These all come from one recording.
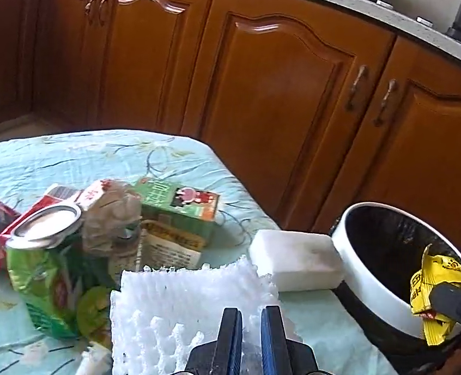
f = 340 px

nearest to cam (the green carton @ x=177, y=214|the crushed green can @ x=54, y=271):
The crushed green can.
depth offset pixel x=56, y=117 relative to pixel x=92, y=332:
1.079 meters.
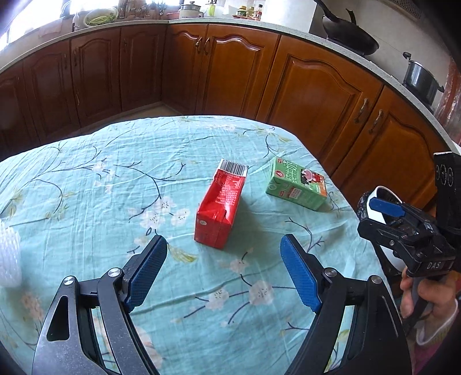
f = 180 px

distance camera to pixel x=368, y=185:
0.538 meters.
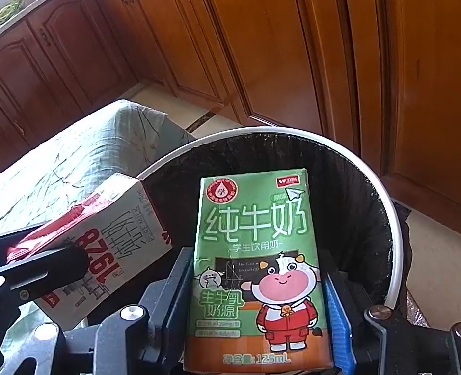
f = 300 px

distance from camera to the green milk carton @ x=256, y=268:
0.100 meters.
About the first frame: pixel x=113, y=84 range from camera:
1.019 meters.
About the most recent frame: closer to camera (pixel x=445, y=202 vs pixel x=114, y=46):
Pixel x=445, y=202.
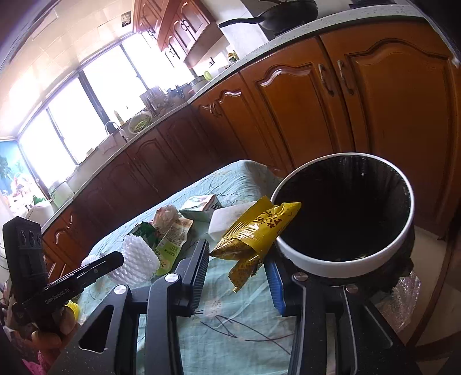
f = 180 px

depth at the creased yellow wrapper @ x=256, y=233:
0.110 meters.
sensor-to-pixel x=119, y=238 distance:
0.506 meters.
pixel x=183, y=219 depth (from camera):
0.319 meters.
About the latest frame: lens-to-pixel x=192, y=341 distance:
0.154 meters.
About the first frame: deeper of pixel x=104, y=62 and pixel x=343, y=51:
Pixel x=104, y=62.
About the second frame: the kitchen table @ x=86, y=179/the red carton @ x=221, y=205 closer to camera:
The red carton.
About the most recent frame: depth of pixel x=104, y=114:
1.515 meters.
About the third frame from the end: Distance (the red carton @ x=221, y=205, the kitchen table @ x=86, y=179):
0.183 meters.
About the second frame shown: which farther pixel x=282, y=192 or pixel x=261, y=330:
Pixel x=282, y=192.
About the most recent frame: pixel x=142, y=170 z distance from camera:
1.378 meters.
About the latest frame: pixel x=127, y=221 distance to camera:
1.423 meters.
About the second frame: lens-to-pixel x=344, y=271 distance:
0.163 meters.
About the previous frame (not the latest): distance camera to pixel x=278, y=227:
0.107 meters.
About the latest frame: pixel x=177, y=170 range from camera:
1.528 meters.
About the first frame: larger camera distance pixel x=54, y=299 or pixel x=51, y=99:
Pixel x=51, y=99.
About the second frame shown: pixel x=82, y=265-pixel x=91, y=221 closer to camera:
Pixel x=82, y=265.
